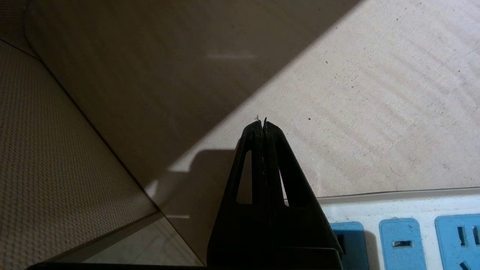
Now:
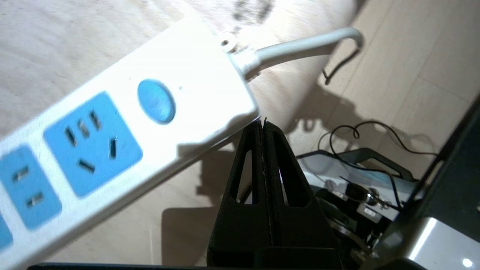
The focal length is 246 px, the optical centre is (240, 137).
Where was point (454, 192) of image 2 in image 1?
out of view
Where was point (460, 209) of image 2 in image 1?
out of view
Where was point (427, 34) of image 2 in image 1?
out of view
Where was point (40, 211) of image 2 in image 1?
out of view
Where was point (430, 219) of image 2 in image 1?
out of view
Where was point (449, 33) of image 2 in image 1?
out of view
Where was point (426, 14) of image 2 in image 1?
out of view
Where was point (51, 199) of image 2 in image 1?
out of view
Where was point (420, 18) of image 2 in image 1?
out of view
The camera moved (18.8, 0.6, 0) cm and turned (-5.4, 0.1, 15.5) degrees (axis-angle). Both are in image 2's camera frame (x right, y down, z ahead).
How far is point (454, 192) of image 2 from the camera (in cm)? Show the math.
In image 1: out of view, so can't triangulate
Depth ~ 26.1 cm
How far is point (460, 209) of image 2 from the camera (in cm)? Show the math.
In image 1: out of view, so can't triangulate
Depth ~ 25.6 cm
